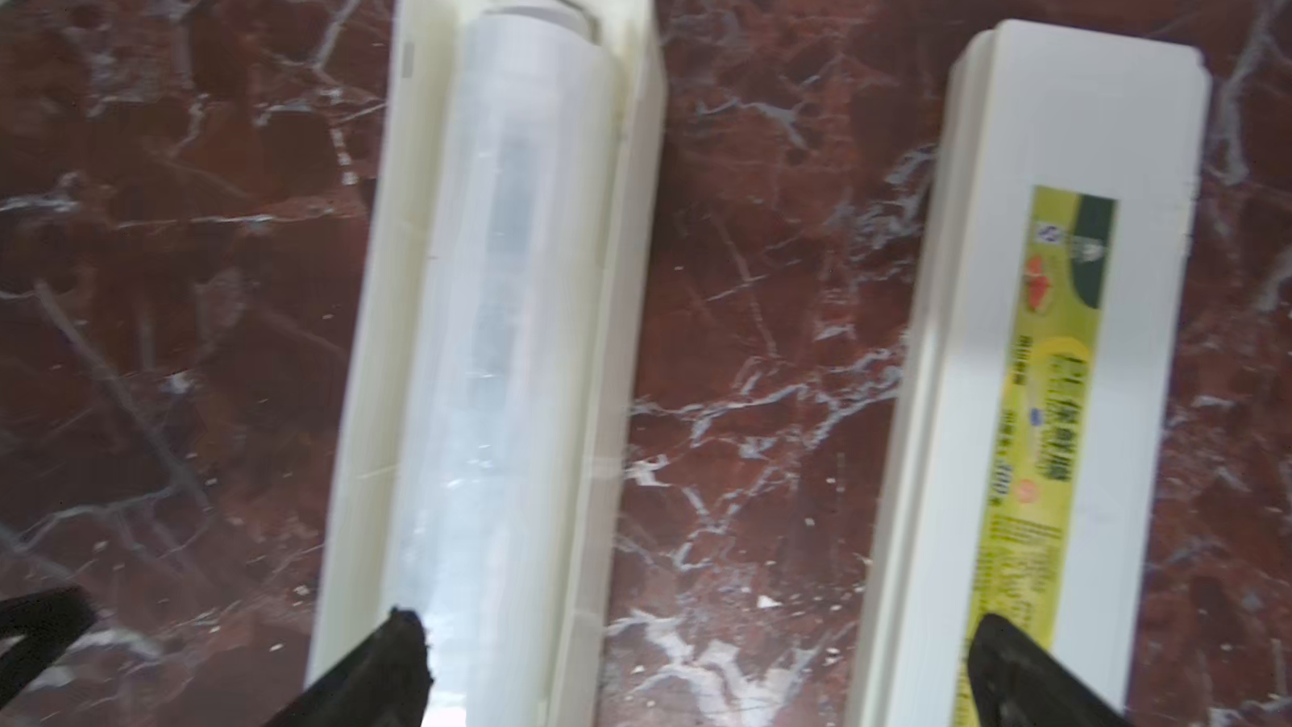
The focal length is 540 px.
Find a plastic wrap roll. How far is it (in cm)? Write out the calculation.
Location: (514, 256)
Opposite edges: (409, 391), (584, 414)
Size in the image = √((584 − 409)² + (414 − 391)²) = 177 px
Real size ≈ 5.7 cm
Depth = focal length × real size / size in the image = 540 × 5.7 / 177 = 17.4 cm
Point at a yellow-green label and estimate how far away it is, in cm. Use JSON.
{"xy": [1057, 313], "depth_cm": 20.4}
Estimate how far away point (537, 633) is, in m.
0.184
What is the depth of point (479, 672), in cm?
17.4
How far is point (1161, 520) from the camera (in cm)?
22.4
